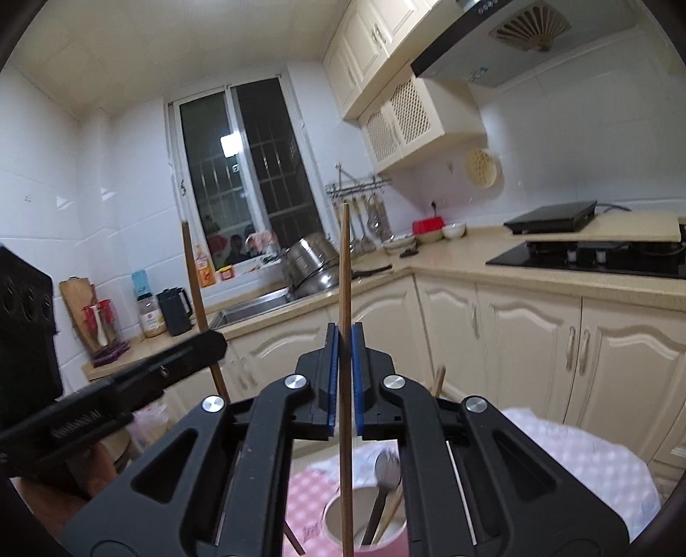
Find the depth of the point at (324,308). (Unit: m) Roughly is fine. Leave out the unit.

1.1

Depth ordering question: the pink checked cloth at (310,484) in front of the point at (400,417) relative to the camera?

No

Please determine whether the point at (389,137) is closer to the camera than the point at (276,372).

No

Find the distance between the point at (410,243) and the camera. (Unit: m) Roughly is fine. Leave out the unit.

1.6

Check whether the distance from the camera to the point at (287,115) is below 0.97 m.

No

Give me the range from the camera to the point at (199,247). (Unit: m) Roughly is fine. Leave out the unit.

1.5

